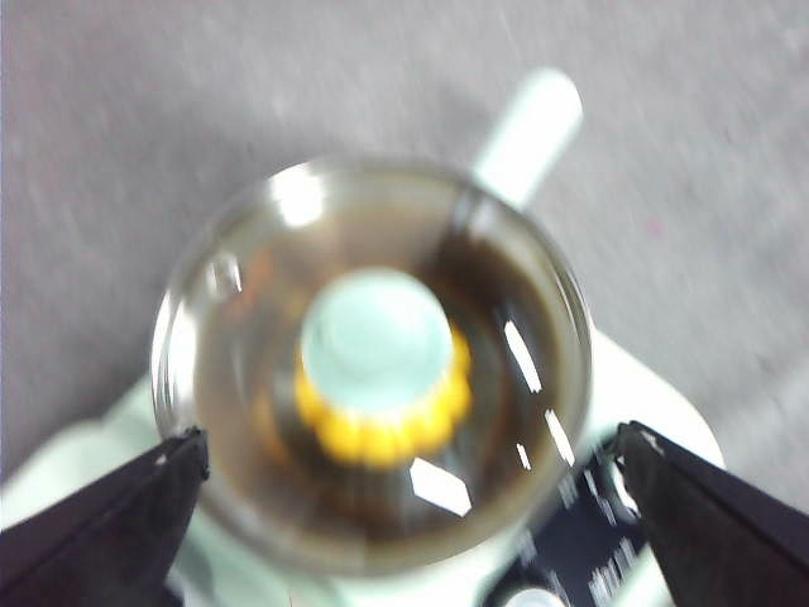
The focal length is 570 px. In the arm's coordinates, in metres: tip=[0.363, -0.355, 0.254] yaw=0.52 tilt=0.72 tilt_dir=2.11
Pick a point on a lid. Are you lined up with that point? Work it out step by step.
Lid: at (372, 338)
Spot straight below the gripper: (424, 474)
Gap right in the picture ≈ -0.014 m
Gap up in the picture ≈ 0.034 m
Picture right, in the arm's axes = (cos(yaw), sin(yaw)) = (cos(0.52), sin(0.52)) = (0.868, 0.497)
Picture up, in the arm's axes = (-sin(yaw), cos(yaw)) = (-0.497, 0.868)
Move = gap right × picture right + gap up × picture up = -0.014 × (0.868, 0.497) + 0.034 × (-0.497, 0.868) = (-0.029, 0.023) m
Goal = tip + move = (0.363, -0.355) + (-0.029, 0.023) = (0.334, -0.332) m
Distance to move = √((-0.029)² + 0.023²) = 0.037 m
Lined up (within 0.02 m)? 0.037 ≥ 0.02, so no
